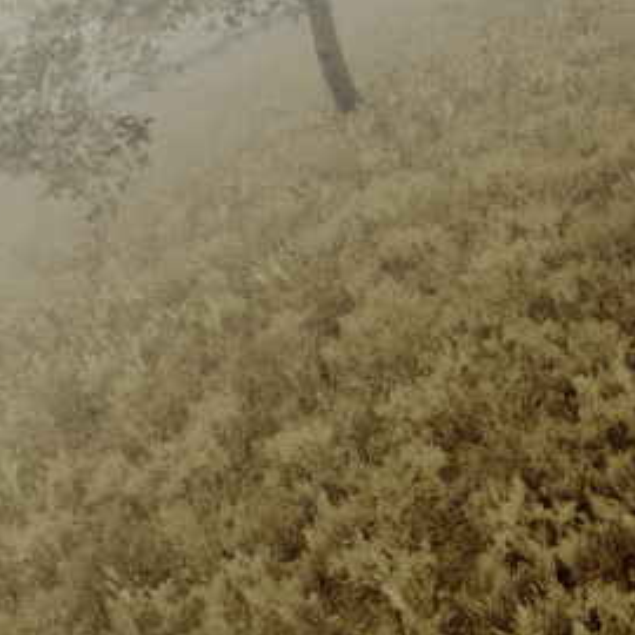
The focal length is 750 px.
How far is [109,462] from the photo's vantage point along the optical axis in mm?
6435

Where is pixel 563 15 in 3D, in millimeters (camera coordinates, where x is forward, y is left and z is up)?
(12497, -4403, 5427)

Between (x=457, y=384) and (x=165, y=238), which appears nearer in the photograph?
(x=457, y=384)

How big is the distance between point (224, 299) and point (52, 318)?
273 cm

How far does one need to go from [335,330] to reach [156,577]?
2.82 m

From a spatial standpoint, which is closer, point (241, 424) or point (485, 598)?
point (485, 598)

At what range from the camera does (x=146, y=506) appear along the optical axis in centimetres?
634

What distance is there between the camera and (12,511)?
688 cm

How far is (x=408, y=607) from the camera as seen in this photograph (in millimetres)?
4165

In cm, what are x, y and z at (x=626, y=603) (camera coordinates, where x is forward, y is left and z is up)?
(353, -145, -131)

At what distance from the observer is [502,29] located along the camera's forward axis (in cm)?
1240

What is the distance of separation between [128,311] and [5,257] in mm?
6278

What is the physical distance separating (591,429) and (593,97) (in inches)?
243

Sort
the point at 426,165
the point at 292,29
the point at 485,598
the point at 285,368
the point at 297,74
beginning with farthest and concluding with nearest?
the point at 292,29 > the point at 297,74 > the point at 426,165 > the point at 285,368 > the point at 485,598

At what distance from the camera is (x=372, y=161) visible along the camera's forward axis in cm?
994

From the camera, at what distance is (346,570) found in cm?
470

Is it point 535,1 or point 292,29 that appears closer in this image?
point 535,1

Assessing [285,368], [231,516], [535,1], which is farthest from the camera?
[535,1]

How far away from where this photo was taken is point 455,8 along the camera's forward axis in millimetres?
17544

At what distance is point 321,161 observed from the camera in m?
10.6

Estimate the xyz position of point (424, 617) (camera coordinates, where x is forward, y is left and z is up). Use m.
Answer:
(4.28, -0.61, -1.60)

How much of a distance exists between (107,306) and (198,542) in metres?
4.84

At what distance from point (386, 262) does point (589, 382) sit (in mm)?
3230
